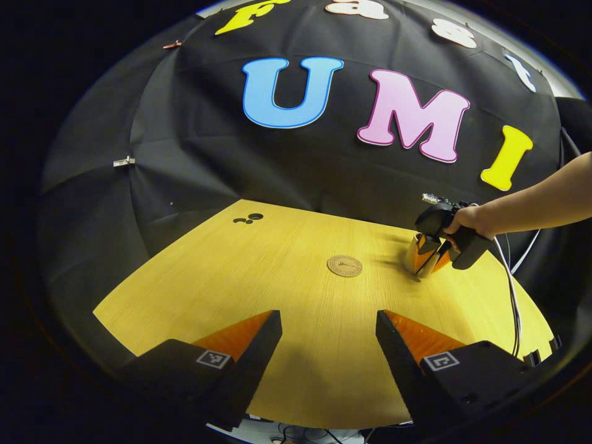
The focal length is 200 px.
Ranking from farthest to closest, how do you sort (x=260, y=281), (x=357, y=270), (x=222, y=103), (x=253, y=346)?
(x=222, y=103) > (x=357, y=270) > (x=260, y=281) > (x=253, y=346)

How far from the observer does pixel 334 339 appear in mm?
262

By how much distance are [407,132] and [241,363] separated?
0.69 meters

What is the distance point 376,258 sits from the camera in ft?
1.64

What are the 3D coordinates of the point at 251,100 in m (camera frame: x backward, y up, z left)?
(-0.509, 0.431, 0.164)

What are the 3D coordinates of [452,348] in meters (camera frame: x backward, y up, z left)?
(-0.062, -0.083, -0.083)

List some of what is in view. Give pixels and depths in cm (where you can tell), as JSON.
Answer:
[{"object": "wooden desktop", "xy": [214, 277], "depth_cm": 37.6}, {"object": "coaster", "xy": [344, 266], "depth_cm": 45.9}, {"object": "cup", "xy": [417, 257]}, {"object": "white cable", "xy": [513, 298]}]

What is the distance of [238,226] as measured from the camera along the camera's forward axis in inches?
23.34

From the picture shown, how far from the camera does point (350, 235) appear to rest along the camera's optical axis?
611 millimetres

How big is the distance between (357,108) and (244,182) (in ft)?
1.56

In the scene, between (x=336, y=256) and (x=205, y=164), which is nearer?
(x=336, y=256)

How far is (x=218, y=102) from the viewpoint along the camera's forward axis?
1.712 ft

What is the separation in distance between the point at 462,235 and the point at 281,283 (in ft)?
1.16

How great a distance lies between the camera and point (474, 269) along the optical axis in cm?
43.1

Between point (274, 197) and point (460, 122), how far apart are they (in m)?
0.74

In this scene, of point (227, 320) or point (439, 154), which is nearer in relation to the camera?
point (227, 320)

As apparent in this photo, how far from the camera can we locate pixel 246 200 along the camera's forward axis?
0.79m

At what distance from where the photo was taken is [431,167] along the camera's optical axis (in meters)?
0.53
